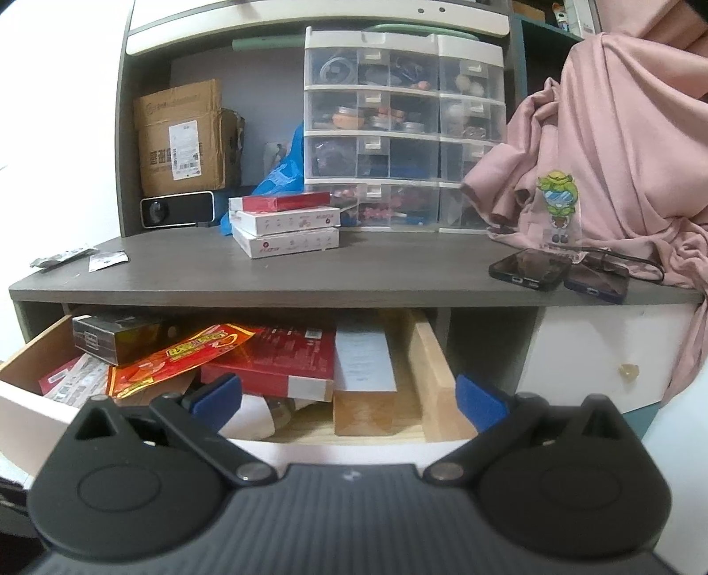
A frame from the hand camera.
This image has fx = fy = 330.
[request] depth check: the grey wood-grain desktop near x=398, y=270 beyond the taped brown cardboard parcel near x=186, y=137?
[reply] no
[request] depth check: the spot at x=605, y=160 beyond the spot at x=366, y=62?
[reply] no
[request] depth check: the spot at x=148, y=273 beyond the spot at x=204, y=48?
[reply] no
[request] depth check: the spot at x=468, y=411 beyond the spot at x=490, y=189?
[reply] no
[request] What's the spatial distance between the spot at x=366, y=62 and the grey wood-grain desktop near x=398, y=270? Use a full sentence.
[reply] Measured in 3D, the distance from the spot at x=366, y=62 to the grey wood-grain desktop near x=398, y=270 is 39.4 cm.
